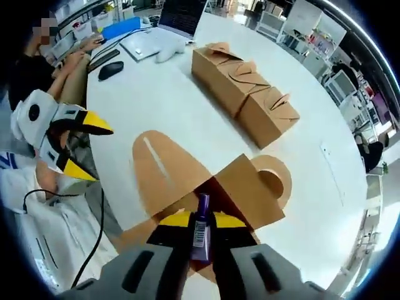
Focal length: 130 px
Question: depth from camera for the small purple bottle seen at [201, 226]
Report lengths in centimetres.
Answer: Around 10.1 centimetres.

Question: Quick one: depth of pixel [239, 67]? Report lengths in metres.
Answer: Around 0.222 metres.

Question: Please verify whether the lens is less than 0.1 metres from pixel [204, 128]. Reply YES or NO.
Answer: NO.

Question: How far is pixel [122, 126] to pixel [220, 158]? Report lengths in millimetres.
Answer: Around 230 millimetres.

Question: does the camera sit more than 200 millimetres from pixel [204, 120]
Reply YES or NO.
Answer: YES.

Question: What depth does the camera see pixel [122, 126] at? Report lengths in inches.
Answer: Around 10.2 inches.

